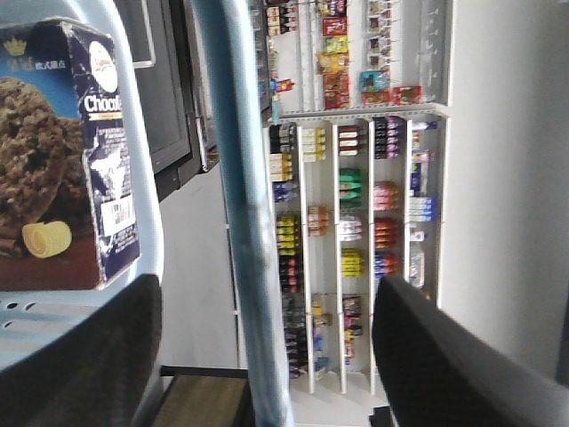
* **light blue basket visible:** Yes.
